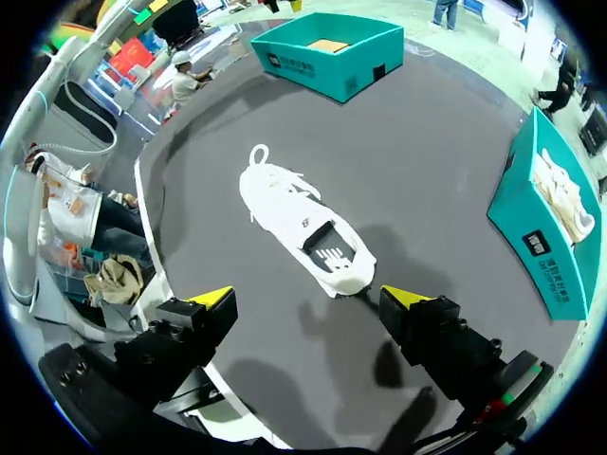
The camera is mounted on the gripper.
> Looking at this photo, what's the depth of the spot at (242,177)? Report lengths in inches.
14.0 in.
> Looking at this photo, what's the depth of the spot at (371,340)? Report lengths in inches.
10.5 in.
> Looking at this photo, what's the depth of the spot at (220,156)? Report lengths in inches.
18.5 in.
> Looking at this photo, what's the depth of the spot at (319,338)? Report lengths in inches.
11.4 in.
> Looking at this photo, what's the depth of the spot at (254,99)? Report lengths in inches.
20.3 in.
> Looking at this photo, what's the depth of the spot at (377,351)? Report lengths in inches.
10.2 in.
